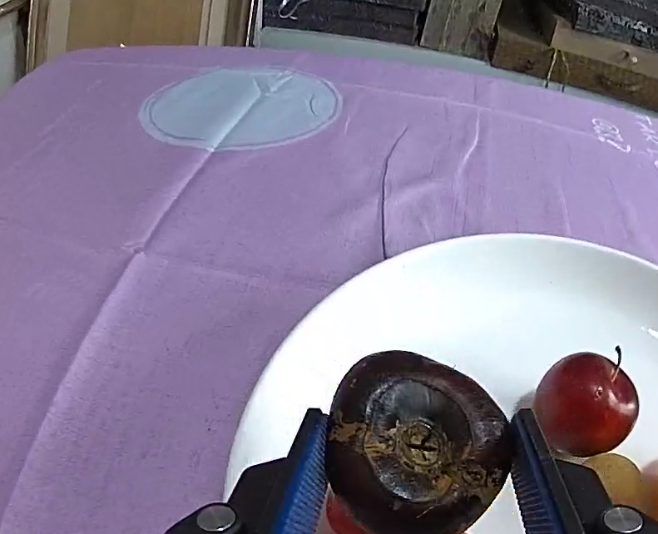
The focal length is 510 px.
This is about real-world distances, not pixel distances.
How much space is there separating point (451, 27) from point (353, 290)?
1.097m

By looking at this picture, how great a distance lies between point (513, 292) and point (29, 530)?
0.769ft

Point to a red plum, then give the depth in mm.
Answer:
[586, 402], 157 mm

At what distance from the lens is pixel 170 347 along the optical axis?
0.223m

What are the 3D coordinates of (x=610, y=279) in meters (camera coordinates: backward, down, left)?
(-0.222, 0.005, -0.136)

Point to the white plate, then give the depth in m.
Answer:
(503, 276), 0.224 m

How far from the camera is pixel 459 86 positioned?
1.465 feet

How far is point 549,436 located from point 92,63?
535mm

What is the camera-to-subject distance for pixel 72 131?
36.8 cm

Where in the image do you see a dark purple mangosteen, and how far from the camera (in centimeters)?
(414,447), 10.6 centimeters

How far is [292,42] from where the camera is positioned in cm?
118.0

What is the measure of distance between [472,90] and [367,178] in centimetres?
19.3

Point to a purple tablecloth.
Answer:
[46,308]

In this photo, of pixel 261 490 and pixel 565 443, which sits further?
pixel 565 443

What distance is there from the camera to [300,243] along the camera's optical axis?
10.89 inches

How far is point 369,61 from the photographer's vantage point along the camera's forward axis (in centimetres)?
47.7

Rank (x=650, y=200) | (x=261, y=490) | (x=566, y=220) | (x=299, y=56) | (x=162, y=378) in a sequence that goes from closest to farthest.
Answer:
(x=261, y=490)
(x=162, y=378)
(x=566, y=220)
(x=650, y=200)
(x=299, y=56)

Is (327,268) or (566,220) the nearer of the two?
(327,268)

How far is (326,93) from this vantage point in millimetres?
416

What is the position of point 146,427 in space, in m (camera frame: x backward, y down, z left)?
(-0.194, 0.064, 0.077)

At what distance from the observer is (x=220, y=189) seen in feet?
1.021
